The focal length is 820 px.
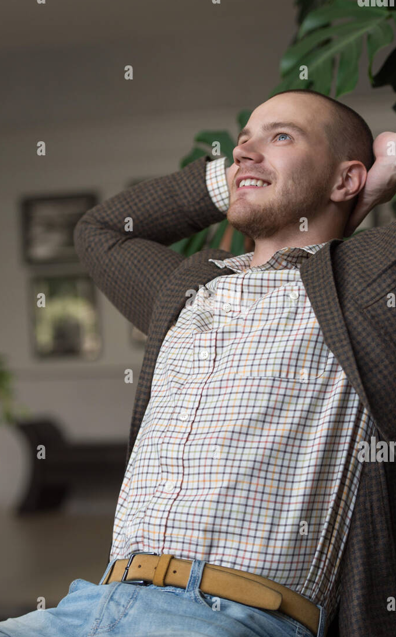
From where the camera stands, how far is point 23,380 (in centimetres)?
701

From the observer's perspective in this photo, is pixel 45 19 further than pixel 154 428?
Yes

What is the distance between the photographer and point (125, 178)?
690 centimetres

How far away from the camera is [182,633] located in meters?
0.97

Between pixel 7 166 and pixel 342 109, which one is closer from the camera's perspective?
pixel 342 109

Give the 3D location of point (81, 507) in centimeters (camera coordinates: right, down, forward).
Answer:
(-90, 146, 638)

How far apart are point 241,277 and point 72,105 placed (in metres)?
5.92

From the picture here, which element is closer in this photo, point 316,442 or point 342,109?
point 316,442

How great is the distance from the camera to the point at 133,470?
122 cm

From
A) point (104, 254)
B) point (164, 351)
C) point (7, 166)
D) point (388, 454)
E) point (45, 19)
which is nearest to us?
point (388, 454)

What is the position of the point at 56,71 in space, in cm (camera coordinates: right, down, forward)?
(-115, -200, 673)

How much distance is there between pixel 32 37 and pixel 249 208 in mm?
5569

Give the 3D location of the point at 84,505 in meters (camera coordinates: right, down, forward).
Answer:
(-0.88, 1.45, 6.39)

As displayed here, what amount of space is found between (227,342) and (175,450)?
18 cm

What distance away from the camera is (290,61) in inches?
72.1

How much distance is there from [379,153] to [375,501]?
591mm

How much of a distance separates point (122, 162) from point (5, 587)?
368cm

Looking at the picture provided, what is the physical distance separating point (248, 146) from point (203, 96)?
17.7 ft

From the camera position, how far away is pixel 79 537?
5.57 metres

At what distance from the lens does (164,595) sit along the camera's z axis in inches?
40.5

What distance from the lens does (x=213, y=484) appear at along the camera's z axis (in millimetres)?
1080

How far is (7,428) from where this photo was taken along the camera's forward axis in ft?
23.3

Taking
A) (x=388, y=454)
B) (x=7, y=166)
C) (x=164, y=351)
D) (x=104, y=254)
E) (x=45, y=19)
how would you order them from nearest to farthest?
(x=388, y=454), (x=164, y=351), (x=104, y=254), (x=45, y=19), (x=7, y=166)
